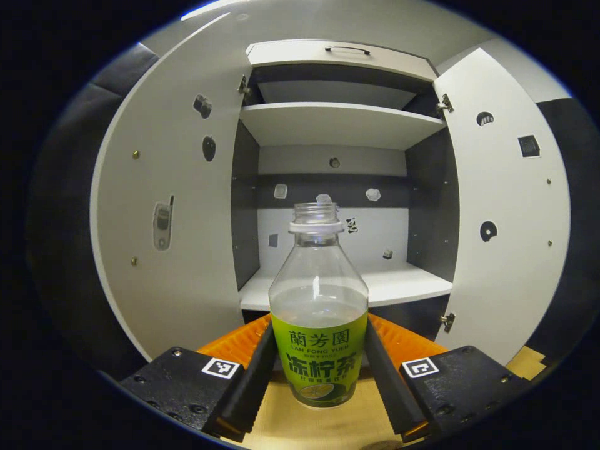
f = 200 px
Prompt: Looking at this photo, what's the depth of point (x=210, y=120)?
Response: Point (x=210, y=120) sits about 226mm away.

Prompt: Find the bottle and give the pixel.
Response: (x=319, y=313)

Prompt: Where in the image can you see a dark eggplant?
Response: I can't tell, because I don't see any dark eggplant.

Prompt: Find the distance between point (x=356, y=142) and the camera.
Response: It's about 549mm away.

